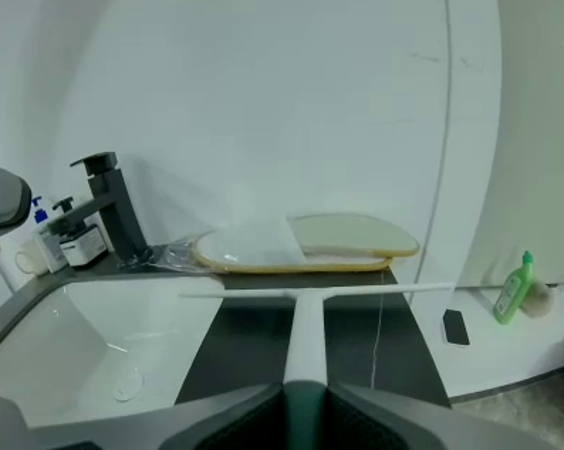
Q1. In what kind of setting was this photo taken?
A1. The photo shows a washing area with a white sink set beside a dark countertop.

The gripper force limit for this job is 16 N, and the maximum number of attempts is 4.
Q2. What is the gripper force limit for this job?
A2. The gripper force limit for this job is 16 N.

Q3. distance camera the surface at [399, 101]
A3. Roughly 261 millimeters

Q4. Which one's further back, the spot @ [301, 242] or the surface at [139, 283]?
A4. The surface at [139, 283]

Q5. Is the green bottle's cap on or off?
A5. The cap is on.

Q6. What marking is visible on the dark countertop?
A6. A thin, pale, vein-like line runs across the dark surface.

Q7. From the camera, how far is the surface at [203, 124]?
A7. Roughly 312 millimeters

